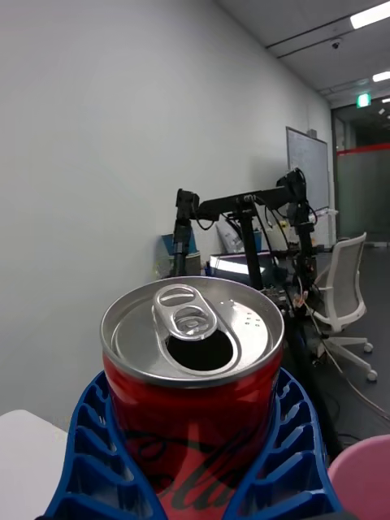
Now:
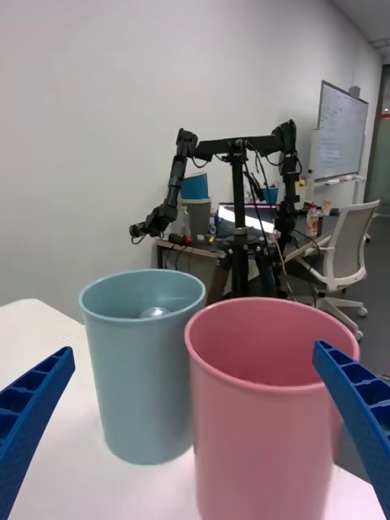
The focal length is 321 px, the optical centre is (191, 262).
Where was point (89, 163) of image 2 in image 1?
[70, 231]
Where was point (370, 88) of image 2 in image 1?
[324, 130]
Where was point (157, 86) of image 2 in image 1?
[132, 146]
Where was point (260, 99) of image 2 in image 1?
[231, 149]
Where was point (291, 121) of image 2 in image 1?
[297, 170]
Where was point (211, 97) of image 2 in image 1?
[186, 151]
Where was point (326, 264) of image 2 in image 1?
[327, 304]
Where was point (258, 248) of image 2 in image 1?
[283, 311]
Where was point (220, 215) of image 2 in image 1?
[213, 266]
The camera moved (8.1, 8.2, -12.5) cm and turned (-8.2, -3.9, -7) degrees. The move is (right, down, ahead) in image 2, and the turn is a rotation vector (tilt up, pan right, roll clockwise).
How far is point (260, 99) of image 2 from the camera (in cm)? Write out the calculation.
Same point in image 1: (231, 149)
Lens distortion: small
With the camera's turn undone = (231, 149) rotated by (8.2, 3.9, 7) degrees = (274, 100)
Parallax in x = 274 - 260 = 14 px
Pixels from centre = 274 - 191 = 83 px
Depth = (focal length · move right - pixels from centre · move ahead) / parallax = (321 · 8.1 - 83 · (-12.5)) / 14 = (2600.1 - (-1037.5)) / 14 = 3637.6 / 14 = 259.8 cm
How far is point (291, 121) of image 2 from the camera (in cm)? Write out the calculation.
Same point in image 1: (297, 170)
Lens distortion: small
With the camera's turn undone = (297, 170) rotated by (8.2, 3.9, 7) degrees = (342, 131)
Parallax in x = 342 - 291 = 51 px
Pixels from centre = 342 - 191 = 151 px
Depth = (focal length · move right - pixels from centre · move ahead) / parallax = (321 · 8.1 - 151 · (-12.5)) / 51 = (2600.1 - (-1887.5)) / 51 = 4487.6 / 51 = 88.0 cm
